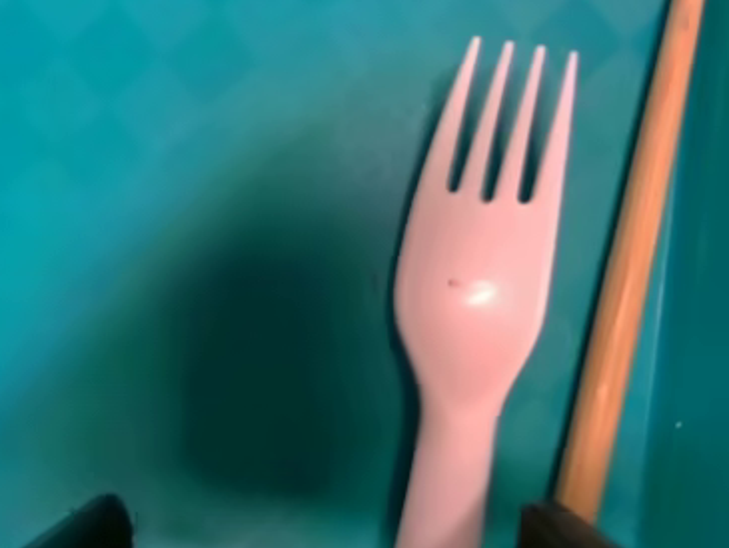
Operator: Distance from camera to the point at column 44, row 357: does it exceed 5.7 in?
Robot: Nope.
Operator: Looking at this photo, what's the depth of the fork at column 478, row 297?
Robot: Around 4.3 in.
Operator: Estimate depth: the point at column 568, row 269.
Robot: Around 4.6 in.
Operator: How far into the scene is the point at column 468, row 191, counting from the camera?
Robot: Around 4.3 in.
